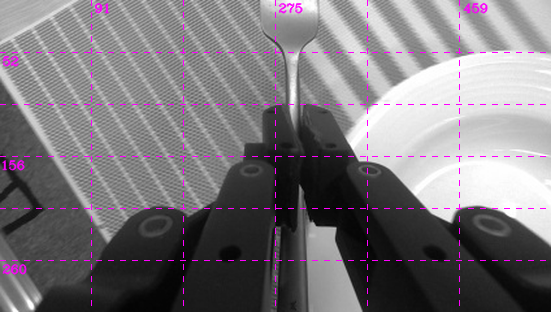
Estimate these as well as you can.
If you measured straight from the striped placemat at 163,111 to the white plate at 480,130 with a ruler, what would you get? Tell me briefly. Just about 6.9 inches.
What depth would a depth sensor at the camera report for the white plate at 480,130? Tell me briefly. Depth: 5.9 inches.
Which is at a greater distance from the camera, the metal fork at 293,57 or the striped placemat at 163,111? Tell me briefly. The striped placemat lies farther out.
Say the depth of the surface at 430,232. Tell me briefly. It's about 2.3 inches away.
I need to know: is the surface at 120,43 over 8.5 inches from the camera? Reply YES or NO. NO
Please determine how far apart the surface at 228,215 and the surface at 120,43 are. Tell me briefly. About 5.8 inches, straight-line.
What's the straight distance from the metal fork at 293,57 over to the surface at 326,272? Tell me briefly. Roughly 3.9 inches in a straight line.
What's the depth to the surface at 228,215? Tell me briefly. Estimated at 2.5 inches.
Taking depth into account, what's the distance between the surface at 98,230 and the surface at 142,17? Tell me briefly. Just about 4.9 inches.
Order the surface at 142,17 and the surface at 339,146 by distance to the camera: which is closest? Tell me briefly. The nearer one is the surface at 339,146.
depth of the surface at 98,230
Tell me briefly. Roughly 5.9 inches from the viewpoint.
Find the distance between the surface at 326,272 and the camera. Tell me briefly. 5.0 inches from the camera.
